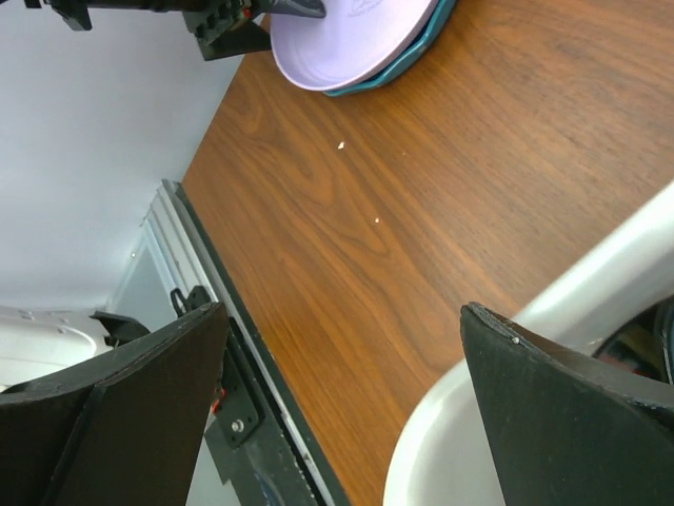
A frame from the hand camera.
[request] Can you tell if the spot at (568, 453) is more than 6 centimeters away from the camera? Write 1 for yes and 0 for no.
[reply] 1
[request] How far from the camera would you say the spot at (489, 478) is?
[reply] roughly 19.4 centimeters
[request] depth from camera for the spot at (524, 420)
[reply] roughly 9.5 centimeters
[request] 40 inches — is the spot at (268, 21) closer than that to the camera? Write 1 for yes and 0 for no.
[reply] 1
